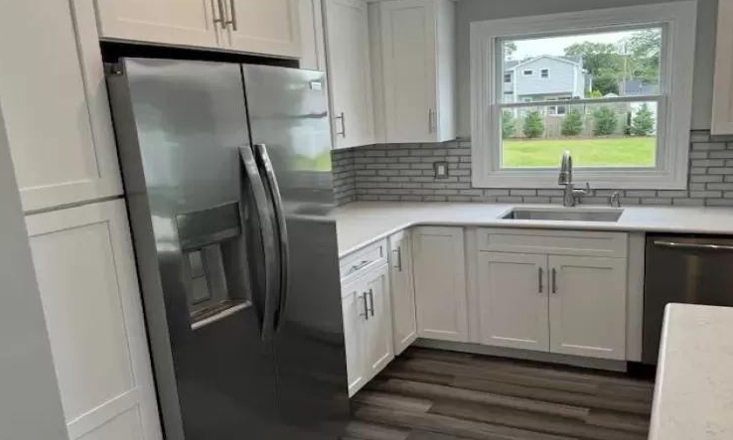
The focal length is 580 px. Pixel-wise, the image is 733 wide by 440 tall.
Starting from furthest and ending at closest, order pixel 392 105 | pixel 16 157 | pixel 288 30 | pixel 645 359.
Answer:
pixel 392 105, pixel 645 359, pixel 288 30, pixel 16 157

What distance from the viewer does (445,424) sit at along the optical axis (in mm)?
2814

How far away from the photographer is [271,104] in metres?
2.18

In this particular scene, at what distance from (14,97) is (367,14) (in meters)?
2.53

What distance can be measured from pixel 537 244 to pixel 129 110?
7.51ft

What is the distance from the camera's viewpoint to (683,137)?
3.34m

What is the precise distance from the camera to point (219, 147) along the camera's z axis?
1.96 m

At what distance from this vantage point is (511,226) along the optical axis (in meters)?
3.23

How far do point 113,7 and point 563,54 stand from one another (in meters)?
2.79

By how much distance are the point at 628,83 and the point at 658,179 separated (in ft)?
1.99

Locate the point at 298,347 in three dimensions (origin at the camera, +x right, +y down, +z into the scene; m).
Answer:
(-0.28, 0.52, 2.37)

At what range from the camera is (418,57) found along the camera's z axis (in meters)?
3.59

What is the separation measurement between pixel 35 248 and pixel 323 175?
47.3 inches

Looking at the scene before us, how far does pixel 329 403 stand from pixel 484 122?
7.11 feet

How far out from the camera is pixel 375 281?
309 cm

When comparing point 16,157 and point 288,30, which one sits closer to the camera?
point 16,157

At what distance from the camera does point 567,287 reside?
3185mm

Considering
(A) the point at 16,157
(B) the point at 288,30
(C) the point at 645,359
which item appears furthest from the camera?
(C) the point at 645,359

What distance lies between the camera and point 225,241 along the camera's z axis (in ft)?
6.63

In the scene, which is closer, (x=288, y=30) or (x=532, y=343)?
(x=288, y=30)

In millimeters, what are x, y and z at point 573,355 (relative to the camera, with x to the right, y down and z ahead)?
(1177, 767, 3268)

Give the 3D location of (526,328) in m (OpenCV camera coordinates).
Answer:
(0.93, 0.63, 3.33)

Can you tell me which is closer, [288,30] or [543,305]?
[288,30]
